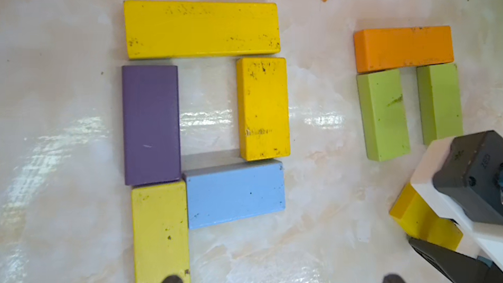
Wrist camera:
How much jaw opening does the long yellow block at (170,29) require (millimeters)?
30 millimeters.
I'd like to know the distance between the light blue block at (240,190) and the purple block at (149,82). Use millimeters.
79 millimeters.
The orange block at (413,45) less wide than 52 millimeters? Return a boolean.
True
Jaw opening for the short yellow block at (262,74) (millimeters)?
32 millimeters.
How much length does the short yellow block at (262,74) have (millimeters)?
58 millimeters.
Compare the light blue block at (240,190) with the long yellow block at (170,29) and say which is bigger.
The long yellow block.
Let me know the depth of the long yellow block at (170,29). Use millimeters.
199 millimeters.
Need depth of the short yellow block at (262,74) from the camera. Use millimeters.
220 millimeters.
